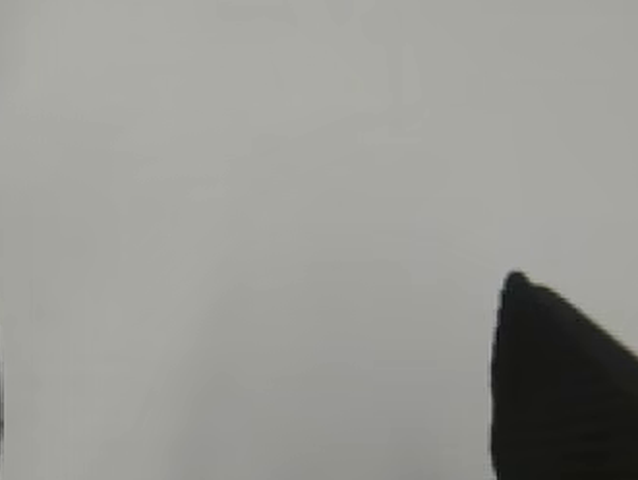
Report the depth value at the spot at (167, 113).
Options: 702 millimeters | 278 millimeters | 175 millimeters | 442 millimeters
442 millimeters
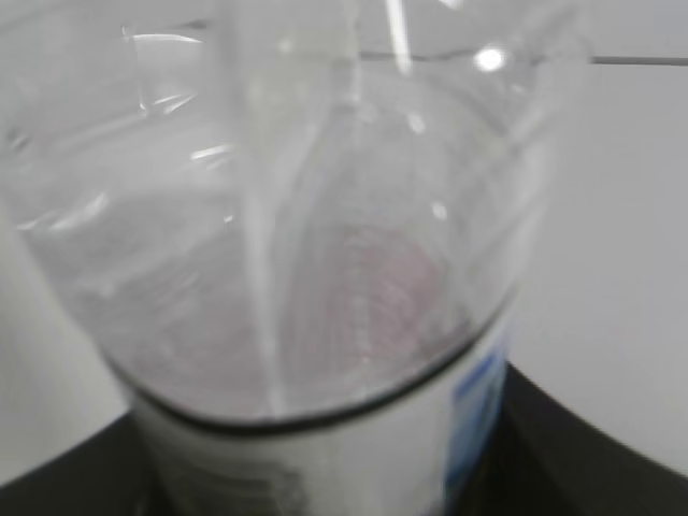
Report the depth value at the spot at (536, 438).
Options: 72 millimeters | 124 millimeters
72 millimeters
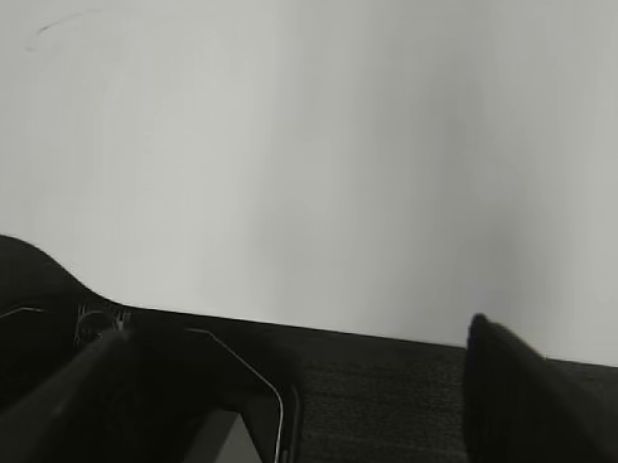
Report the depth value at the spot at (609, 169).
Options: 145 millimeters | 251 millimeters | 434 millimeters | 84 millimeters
251 millimeters
